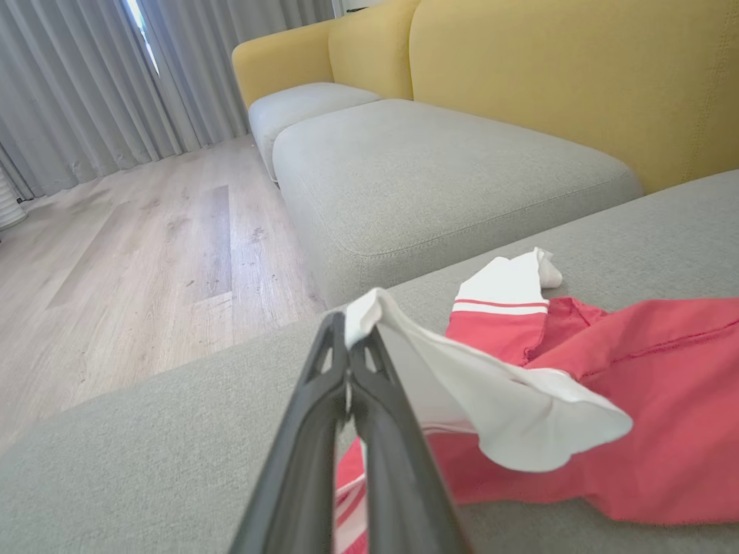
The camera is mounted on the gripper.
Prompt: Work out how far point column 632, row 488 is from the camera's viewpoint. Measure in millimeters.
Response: About 183 millimeters.

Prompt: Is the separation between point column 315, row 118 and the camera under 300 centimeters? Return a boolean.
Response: True

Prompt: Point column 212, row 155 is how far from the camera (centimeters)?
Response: About 282.9 centimeters.

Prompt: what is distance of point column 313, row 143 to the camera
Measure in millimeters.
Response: About 1067 millimeters.

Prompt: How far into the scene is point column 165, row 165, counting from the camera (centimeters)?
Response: About 292.3 centimeters.

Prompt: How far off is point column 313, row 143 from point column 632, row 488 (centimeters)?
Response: About 104.7 centimeters.

